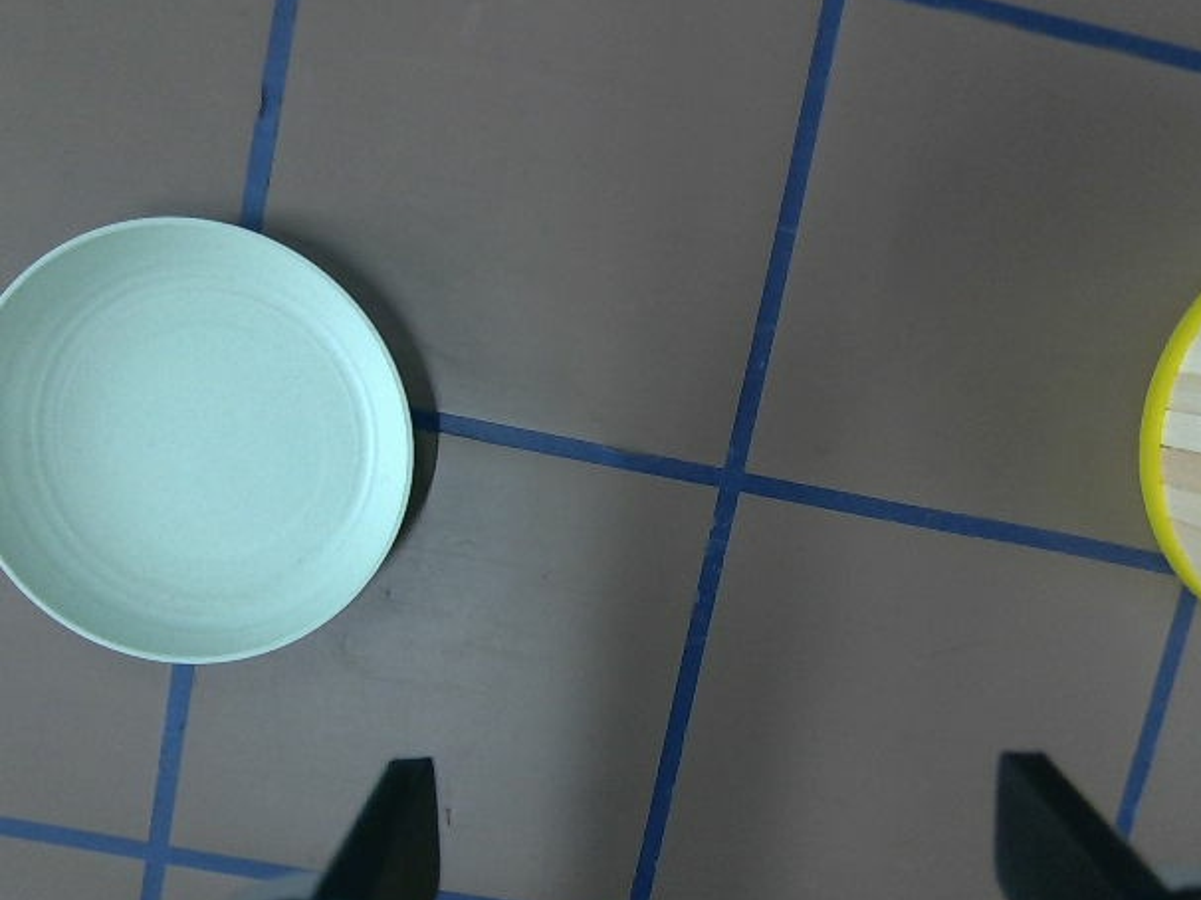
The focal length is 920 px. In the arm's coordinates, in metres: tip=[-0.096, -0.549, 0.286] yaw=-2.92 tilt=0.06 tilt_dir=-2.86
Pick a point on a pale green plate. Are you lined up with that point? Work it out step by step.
Pale green plate: pixel (209, 443)
Where the gripper would land: (629, 505)
Gap right in the image ≈ -0.199 m
Gap up in the image ≈ 0.033 m
Image right, in the arm's axes = (cos(yaw), sin(yaw)) = (cos(-2.92), sin(-2.92)) = (-0.976, -0.220)
Image up, in the arm's axes = (-sin(yaw), cos(yaw)) = (0.220, -0.976)
Move = gap right · image right + gap up · image up = -0.199 · (-0.976, -0.220) + 0.033 · (0.220, -0.976) = (0.201, 0.012) m
Target = tip + move = (-0.096, -0.549) + (0.201, 0.012) = (0.105, -0.537) m
Distance to move = √(0.201² + 0.012²) = 0.201 m
Lined up (within 0.02 m)? 0.201 ≥ 0.02, so no
